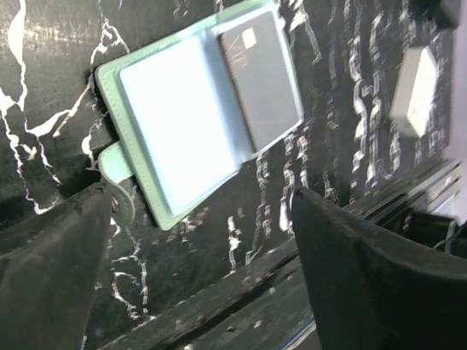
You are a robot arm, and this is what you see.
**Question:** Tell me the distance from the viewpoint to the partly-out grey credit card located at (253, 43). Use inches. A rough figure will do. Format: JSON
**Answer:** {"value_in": 10}

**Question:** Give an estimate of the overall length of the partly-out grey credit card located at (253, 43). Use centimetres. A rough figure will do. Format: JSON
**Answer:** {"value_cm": 9}

